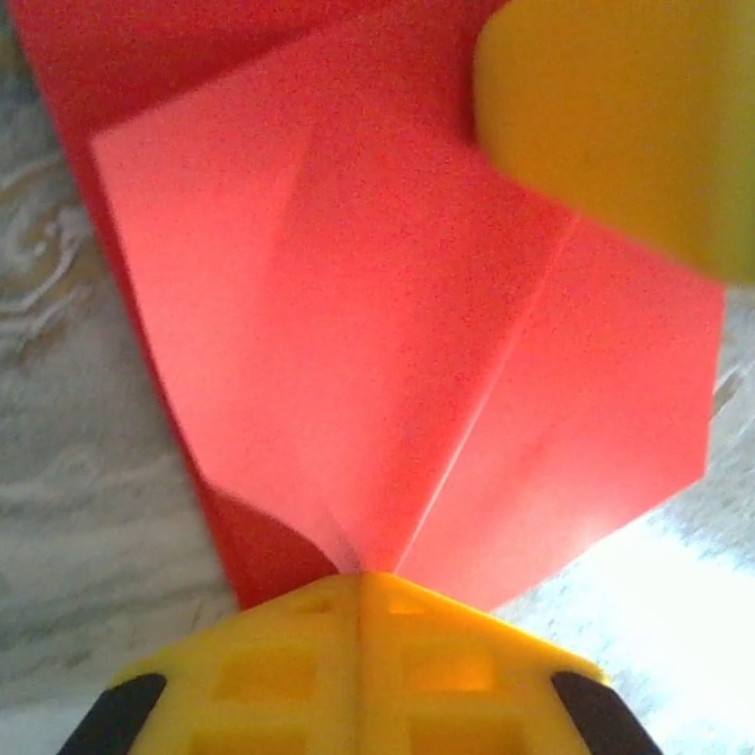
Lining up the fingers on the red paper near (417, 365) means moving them 0.3 in right and 1.5 in up.
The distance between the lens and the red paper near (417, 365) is 3.2 in.
